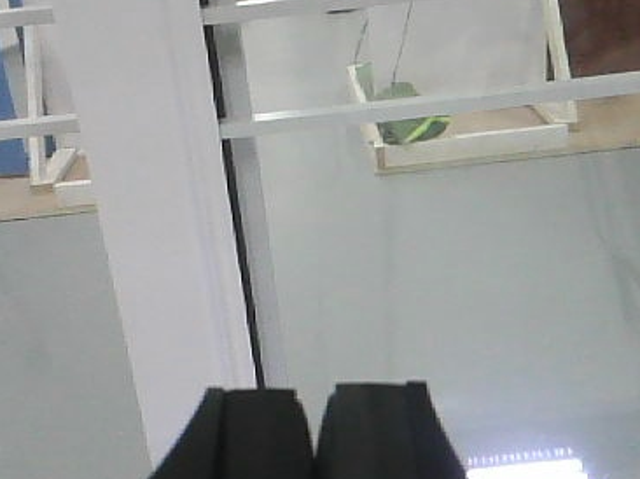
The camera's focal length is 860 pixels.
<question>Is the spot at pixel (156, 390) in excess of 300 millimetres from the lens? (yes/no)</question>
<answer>yes</answer>
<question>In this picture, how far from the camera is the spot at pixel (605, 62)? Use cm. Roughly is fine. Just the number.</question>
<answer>50</answer>
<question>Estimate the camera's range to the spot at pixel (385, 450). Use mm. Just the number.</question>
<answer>98</answer>
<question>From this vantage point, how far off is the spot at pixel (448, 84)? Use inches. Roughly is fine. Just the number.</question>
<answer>20</answer>
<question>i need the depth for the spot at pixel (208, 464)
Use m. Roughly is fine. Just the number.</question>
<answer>0.10</answer>
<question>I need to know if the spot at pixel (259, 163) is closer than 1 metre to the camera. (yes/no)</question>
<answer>yes</answer>
